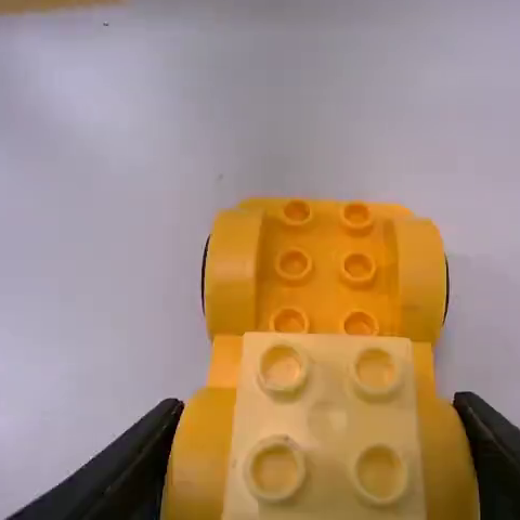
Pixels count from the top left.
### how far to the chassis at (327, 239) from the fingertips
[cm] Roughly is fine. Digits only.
4

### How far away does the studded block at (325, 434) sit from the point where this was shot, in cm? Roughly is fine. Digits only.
7

